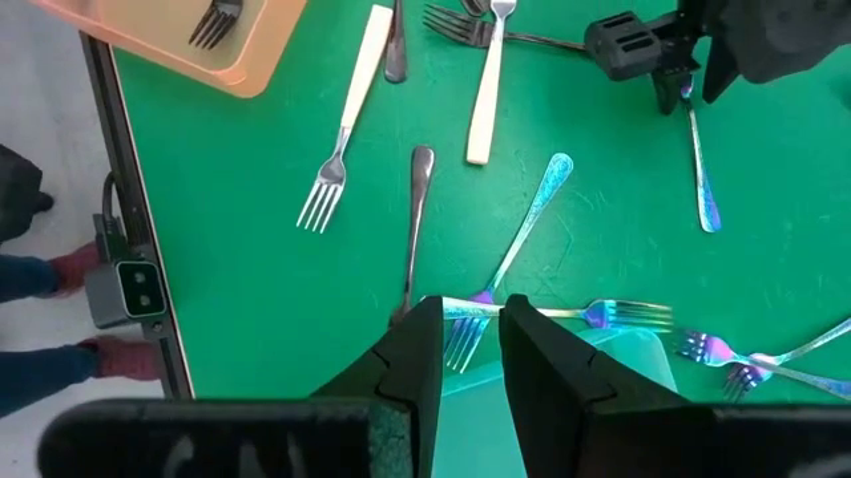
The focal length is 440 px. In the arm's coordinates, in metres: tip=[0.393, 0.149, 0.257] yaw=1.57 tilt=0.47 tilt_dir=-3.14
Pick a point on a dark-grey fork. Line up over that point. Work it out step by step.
Dark-grey fork: pixel (416, 218)
Where the gripper would land: (442, 298)
Gap right in the picture ≈ -0.021 m
Gap up in the picture ≈ 0.067 m
Picture right, in the arm's axes = (cos(yaw), sin(yaw)) = (cos(1.57), sin(1.57)) = (0.001, 1.000)
Picture up, in the arm's axes = (-sin(yaw), cos(yaw)) = (-1.000, 0.001)
Move = gap right · picture right + gap up · picture up = -0.021 · (0.001, 1.000) + 0.067 · (-1.000, 0.001) = (-0.067, -0.021) m
New position = tip + move = (0.393, 0.149) + (-0.067, -0.021) = (0.326, 0.128) m
Distance to move = √((-0.067)² + (-0.021)²) = 0.070 m
Lined up before moving (within 0.02 m)? 0.070 ≥ 0.02, so no
